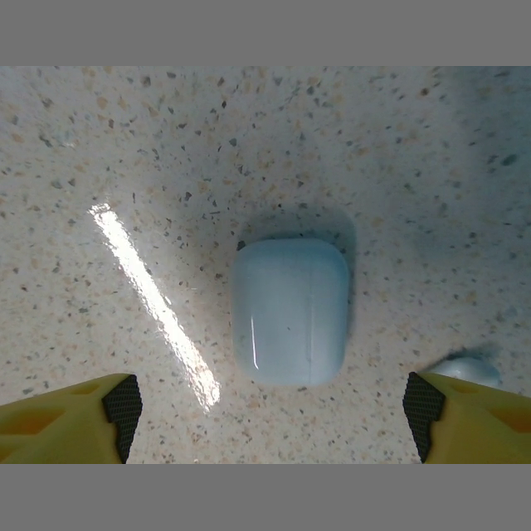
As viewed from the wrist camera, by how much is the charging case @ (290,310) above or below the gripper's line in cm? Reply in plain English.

Approximately 0.7 cm up.

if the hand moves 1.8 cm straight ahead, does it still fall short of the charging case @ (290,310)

Yes

